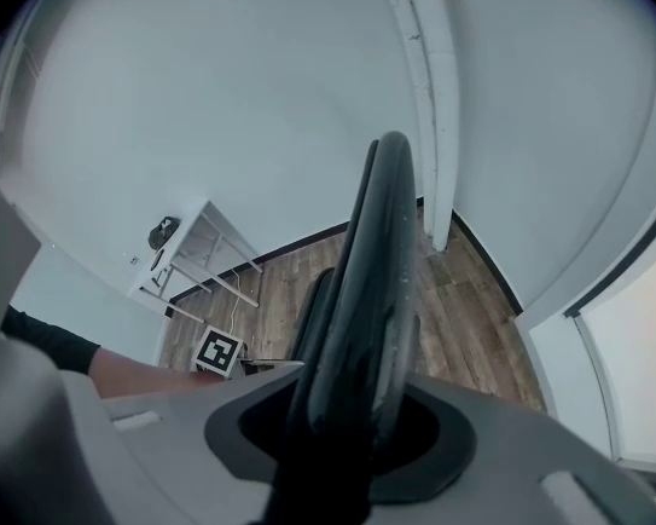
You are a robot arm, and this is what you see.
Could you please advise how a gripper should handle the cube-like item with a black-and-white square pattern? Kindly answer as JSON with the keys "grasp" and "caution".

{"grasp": "hold it gently by two opposite sides", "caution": "wait until the person's hand is clear and avoid covering or scratching the pattern"}

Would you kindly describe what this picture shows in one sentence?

A wide-angle view over a grey device with a dark upright part in the middle shows a pale-walled room with a wood-look floor, a small piece of furniture against the wall, and a person's arm reaching in near a box with a black-and-white marker pattern.

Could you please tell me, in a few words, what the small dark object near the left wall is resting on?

On a white table.

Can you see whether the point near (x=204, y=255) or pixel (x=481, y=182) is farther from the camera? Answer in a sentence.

For the point near (x=204, y=255) versus pixel (x=481, y=182), the deeper object is the point near (x=204, y=255).

